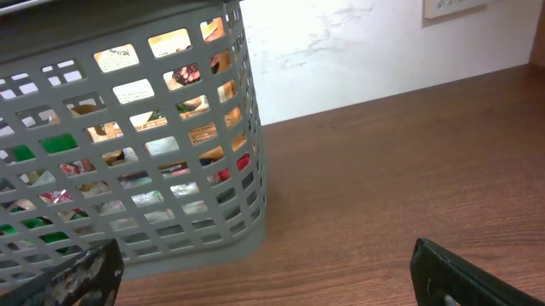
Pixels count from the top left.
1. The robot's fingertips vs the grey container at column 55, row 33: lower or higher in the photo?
lower
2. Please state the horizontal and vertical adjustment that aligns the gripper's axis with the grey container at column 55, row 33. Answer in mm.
133 millimetres to the left / 68 millimetres up
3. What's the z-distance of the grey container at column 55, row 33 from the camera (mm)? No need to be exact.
168 millimetres
